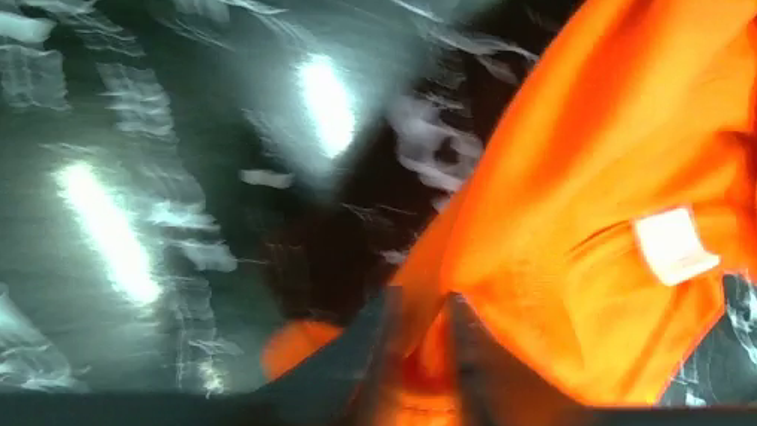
What is the separation between the fingertips and the orange t-shirt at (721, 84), in inches? Reply in plain English.
Approximately 5.2 inches.
How far must I push the gripper forward so the fingertips line up with the white sewn-in label at (675, 255), in inches? Reply in plain English.
Still 1.8 inches.
Is the white sewn-in label at (675, 255) on the left or right of the gripper as seen in the photo? Reply in plain English.
Right, no doubt.
